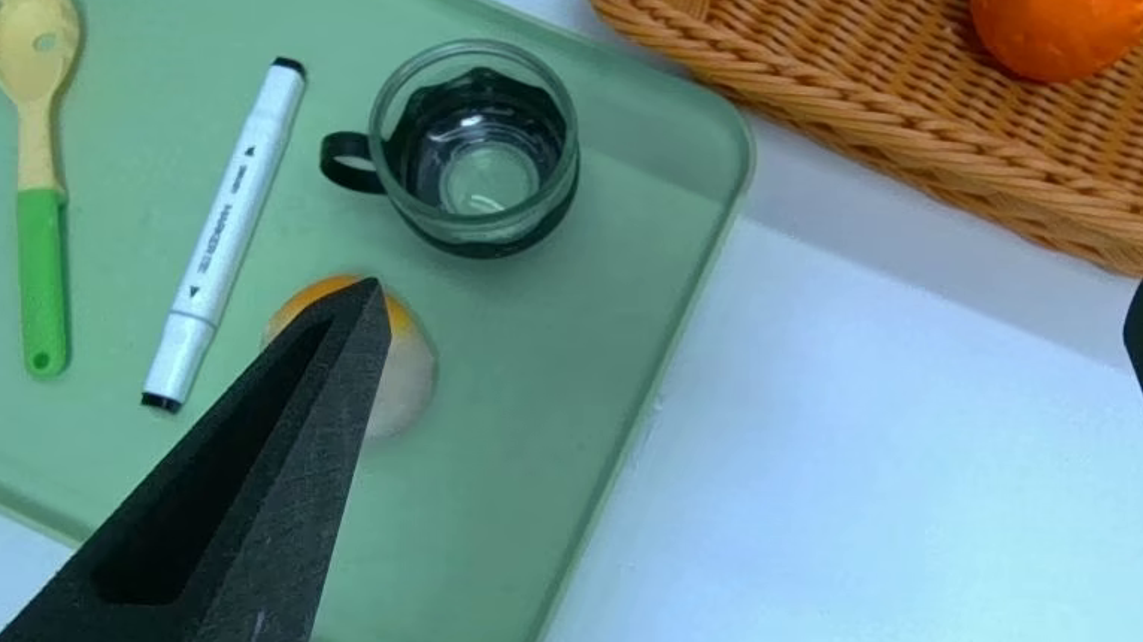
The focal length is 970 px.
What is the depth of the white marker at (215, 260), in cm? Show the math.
Actual size ≈ 15.1 cm
Edges: (159, 406), (293, 60)
Size in pixels = √((293 − 159)² + (406 − 60)²) = 371 px
Distance = focal length × actual size ÷ size in pixels = 970 × 15.1 ÷ 371 = 39.5 cm
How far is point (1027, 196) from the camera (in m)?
0.324
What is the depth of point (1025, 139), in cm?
41.1
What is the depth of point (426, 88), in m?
0.372
